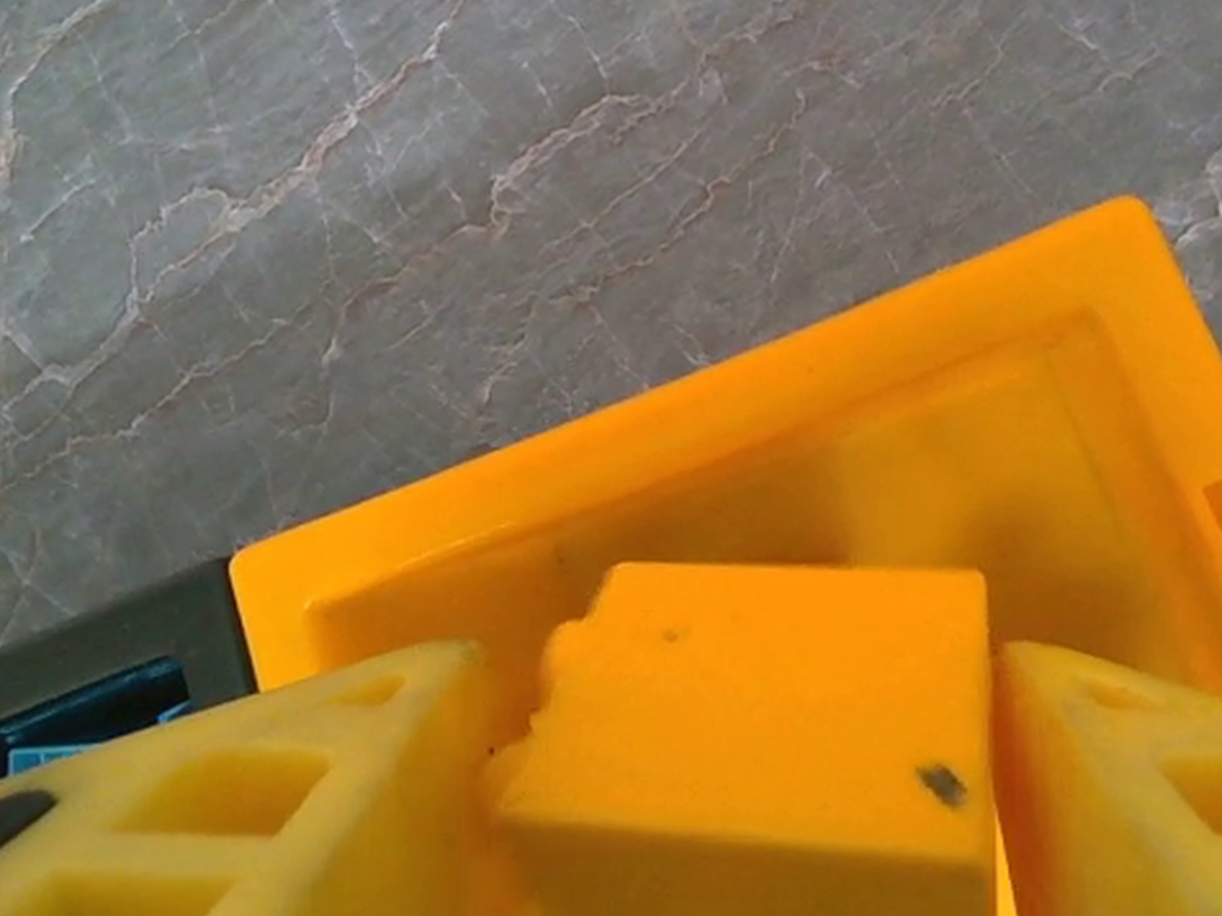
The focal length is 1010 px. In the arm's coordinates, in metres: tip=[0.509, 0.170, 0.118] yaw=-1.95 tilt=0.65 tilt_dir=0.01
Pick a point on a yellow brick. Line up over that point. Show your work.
Yellow brick: pixel (757, 724)
Spot straight below the gripper: (745, 694)
Gap right in the image ≈ 0.006 m
Gap up in the image ≈ 0.001 m
Image right, in the arm's axes = (cos(yaw), sin(yaw)) = (cos(-1.95), sin(-1.95)) = (-0.370, -0.929)
Image up, in the arm's axes = (-sin(yaw), cos(yaw)) = (0.929, -0.370)
Move = gap right × image right + gap up × image up = 0.006 × (-0.370, -0.929) + 0.001 × (0.929, -0.370) = (-0.001, -0.006) m
New position = tip + move = (0.509, 0.170) + (-0.001, -0.006) = (0.508, 0.164) m
Length of the move = √((-0.001)² + (-0.006)²) = 0.006 m
Lined up already (within 0.02 m)? 0.006 < 0.02, so yes
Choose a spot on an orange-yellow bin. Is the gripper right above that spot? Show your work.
Orange-yellow bin: pixel (757, 387)
Spot straight below the gripper: (745, 694)
Gap right in the image ≈ -0.003 m
Gap up in the image ≈ 0.030 m
Image right, in the arm's axes = (cos(yaw), sin(yaw)) = (cos(-1.95), sin(-1.95)) = (-0.370, -0.929)
Image up, in the arm's axes = (-sin(yaw), cos(yaw)) = (0.929, -0.370)
Move = gap right × image right + gap up × image up = -0.003 × (-0.370, -0.929) + 0.030 × (0.929, -0.370) = (0.029, -0.008) m
New position = tip + move = (0.509, 0.170) + (0.029, -0.008) = (0.538, 0.162) m
Length of the move = √(0.029² + (-0.008)²) = 0.030 m
Lined up (within 0.02 m)? 0.030 ≥ 0.02, so no
